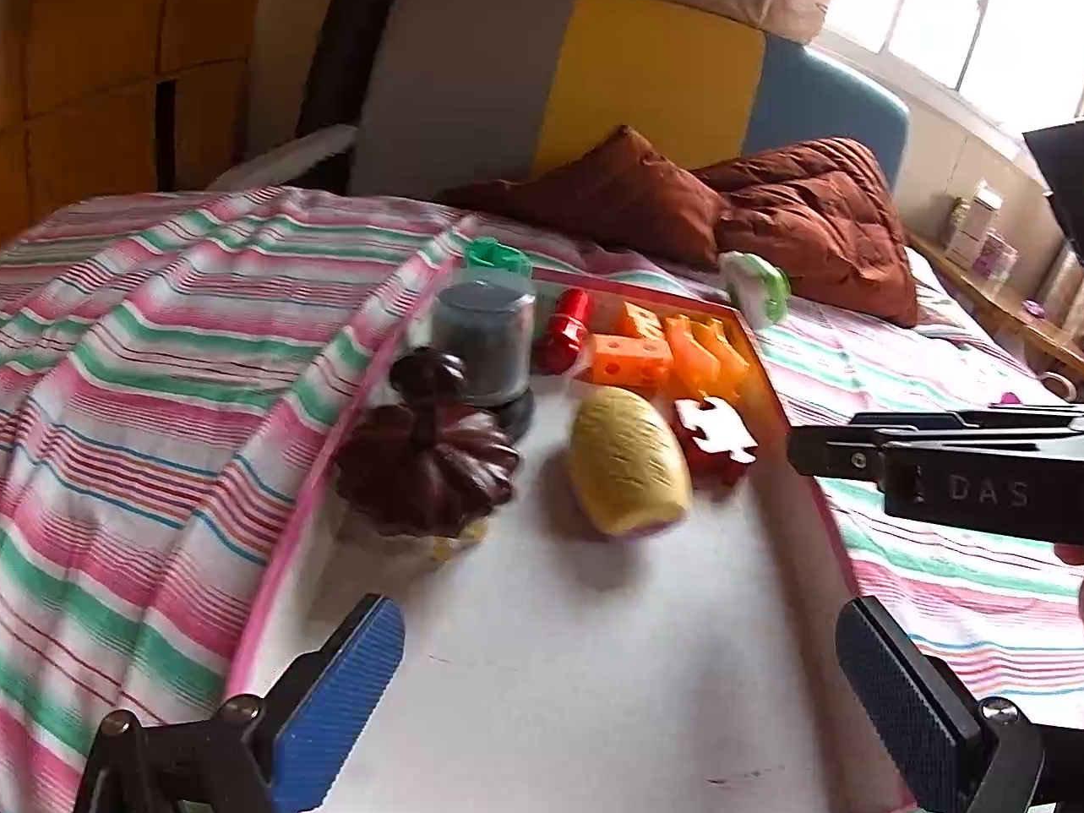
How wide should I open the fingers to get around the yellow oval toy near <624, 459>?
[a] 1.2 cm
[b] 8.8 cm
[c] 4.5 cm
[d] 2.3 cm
c
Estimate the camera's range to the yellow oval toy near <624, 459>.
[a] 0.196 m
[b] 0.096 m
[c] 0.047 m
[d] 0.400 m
a
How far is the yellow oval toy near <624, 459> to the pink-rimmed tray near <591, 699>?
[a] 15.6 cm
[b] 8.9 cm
b
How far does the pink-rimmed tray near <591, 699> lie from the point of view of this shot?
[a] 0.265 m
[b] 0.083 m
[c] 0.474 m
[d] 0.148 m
d
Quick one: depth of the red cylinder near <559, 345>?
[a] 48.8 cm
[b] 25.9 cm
b
